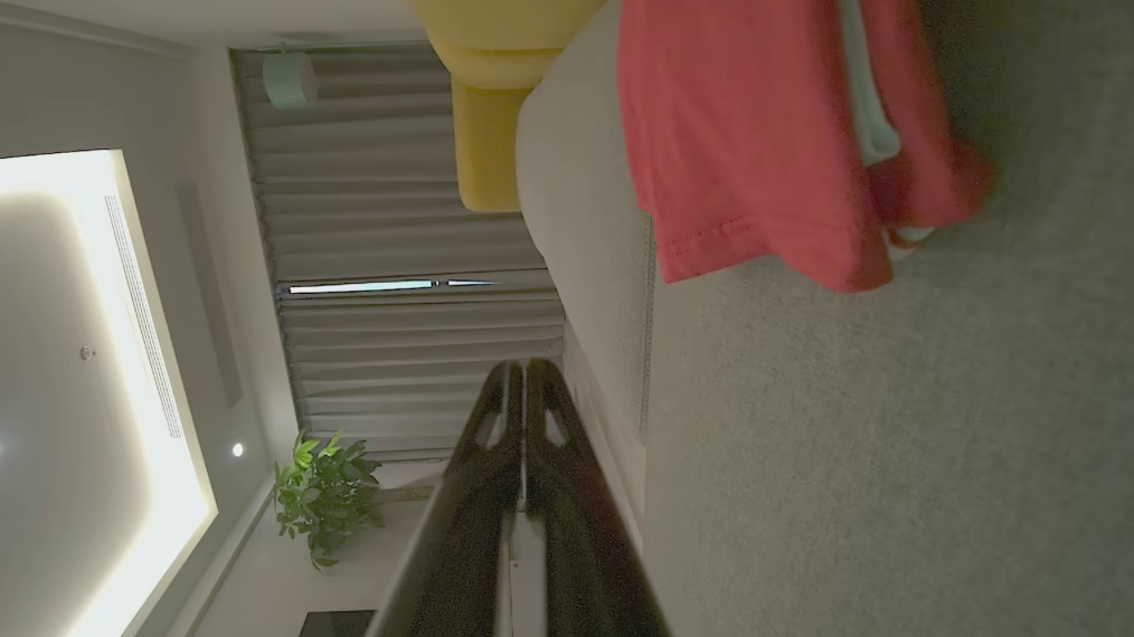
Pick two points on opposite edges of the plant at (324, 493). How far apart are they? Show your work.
Physical size ≈ 67.0 cm
Edge pixels: (280, 528), (369, 459)
Size in the image = √((369 − 280)² + (528 − 459)²) = 113 px
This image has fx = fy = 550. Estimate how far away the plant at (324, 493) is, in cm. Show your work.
Depth = focal length × physical size / size in the image = 550 × 67.0 / 113 = 326.1 cm
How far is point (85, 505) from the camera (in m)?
2.620
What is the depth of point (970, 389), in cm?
13.2
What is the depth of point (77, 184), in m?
2.588
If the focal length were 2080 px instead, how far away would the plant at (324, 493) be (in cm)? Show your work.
Depth = focal length × physical size / size in the image = 2080 × 67.0 / 113 = 1233.3 cm
